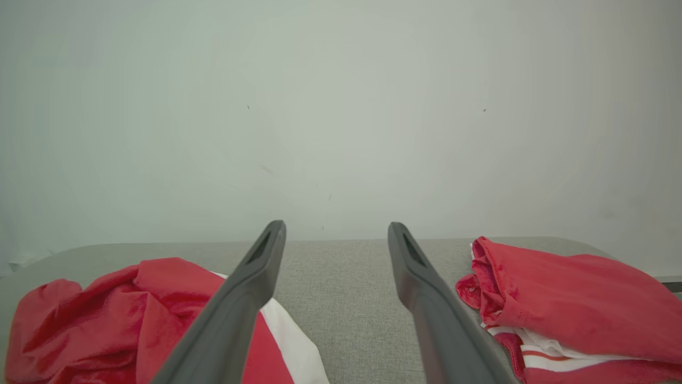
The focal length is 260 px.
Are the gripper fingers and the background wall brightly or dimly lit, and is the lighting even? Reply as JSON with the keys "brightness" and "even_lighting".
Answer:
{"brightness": "bright", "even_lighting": true}
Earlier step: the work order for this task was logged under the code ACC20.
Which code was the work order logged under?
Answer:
ACC20
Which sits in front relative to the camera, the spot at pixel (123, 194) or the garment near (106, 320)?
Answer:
The garment near (106, 320).
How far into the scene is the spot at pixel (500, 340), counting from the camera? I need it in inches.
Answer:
Approximately 9.0 inches.
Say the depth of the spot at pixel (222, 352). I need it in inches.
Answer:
Approximately 2.4 inches.
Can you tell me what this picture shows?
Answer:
Two grey gripper fingers point toward a grey surface with red and white fabric items lying on the left and right, in front of a plain pale wall.
